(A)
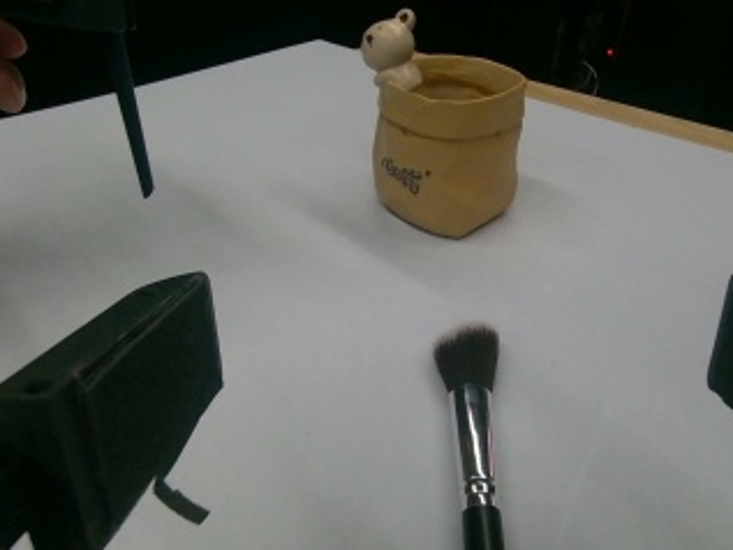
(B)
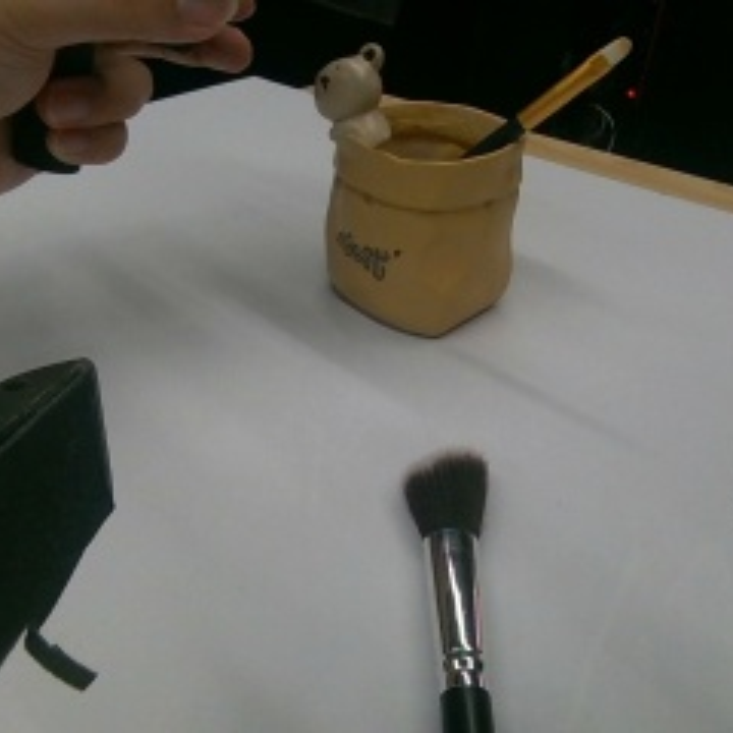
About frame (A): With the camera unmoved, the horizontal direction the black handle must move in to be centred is left.
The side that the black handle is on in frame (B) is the left.
